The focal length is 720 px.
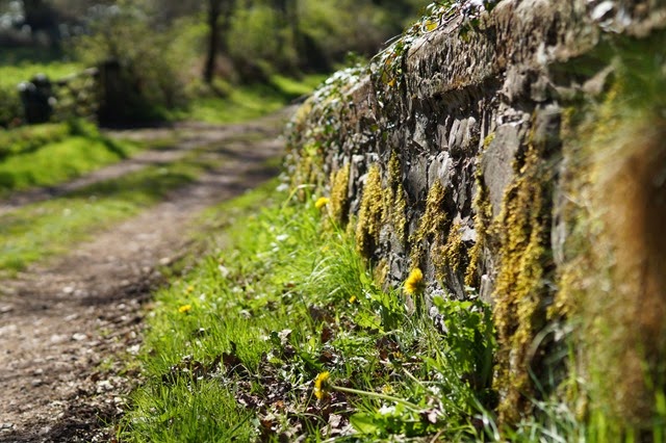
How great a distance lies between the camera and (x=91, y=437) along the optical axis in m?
3.48

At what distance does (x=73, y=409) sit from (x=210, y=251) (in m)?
3.11

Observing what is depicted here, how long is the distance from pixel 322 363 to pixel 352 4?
125 feet

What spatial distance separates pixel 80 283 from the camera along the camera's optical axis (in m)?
6.93

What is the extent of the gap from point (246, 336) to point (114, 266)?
164 inches

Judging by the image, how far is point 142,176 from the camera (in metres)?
13.0

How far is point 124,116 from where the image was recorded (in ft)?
64.5

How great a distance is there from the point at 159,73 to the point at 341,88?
16.8 metres

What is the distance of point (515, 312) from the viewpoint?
2.37m

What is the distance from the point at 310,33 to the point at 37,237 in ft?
92.5

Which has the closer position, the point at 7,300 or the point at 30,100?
the point at 7,300

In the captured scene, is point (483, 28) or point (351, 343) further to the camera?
point (351, 343)

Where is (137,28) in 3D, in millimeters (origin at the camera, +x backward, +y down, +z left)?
(-20828, -5563, 5623)

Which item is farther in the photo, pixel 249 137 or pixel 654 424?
pixel 249 137

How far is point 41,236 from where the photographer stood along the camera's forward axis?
8.79m

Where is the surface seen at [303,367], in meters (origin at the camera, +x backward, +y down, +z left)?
(-3.42, 0.69, 0.14)

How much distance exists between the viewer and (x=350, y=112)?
4926mm

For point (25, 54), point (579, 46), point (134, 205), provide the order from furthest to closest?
point (25, 54) → point (134, 205) → point (579, 46)

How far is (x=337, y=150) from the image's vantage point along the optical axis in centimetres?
525

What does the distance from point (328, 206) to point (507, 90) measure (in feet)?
8.79

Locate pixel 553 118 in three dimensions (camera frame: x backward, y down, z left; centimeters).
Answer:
(-221, -32, -67)

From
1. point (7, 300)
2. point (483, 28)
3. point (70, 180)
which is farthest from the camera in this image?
point (70, 180)

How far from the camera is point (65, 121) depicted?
16.4m
